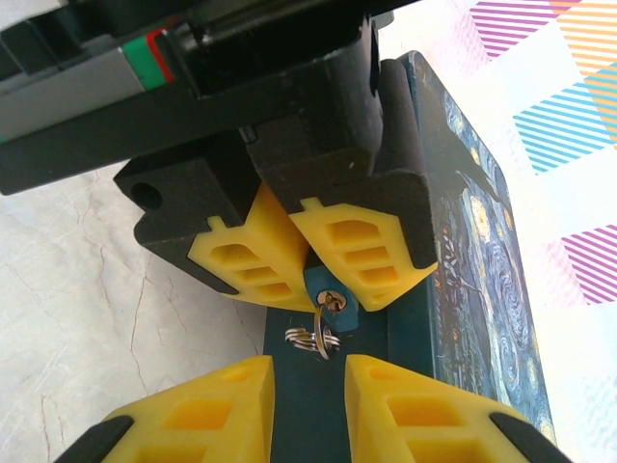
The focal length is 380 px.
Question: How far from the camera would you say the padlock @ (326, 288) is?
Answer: It's 10.0 centimeters away.

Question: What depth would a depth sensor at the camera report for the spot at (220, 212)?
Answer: 7.3 centimeters or so.

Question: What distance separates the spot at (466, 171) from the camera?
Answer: It's 17.6 centimeters away.

